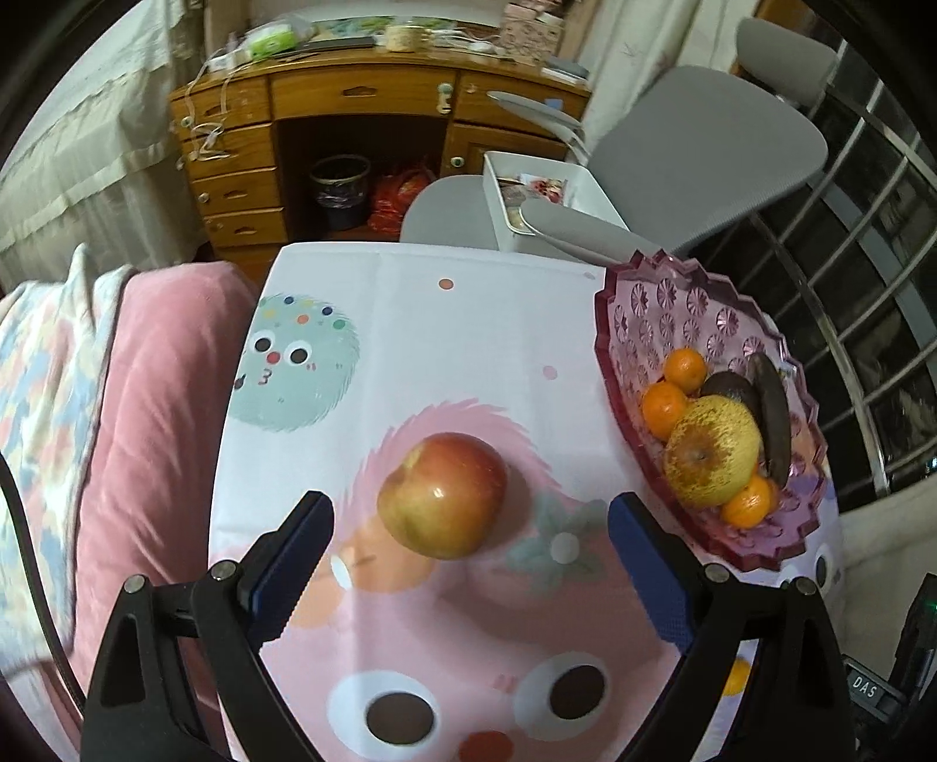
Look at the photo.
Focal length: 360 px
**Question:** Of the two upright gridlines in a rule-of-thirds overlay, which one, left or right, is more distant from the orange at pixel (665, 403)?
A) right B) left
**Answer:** B) left

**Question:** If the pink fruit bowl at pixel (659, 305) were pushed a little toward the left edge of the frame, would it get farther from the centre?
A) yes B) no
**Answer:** B) no

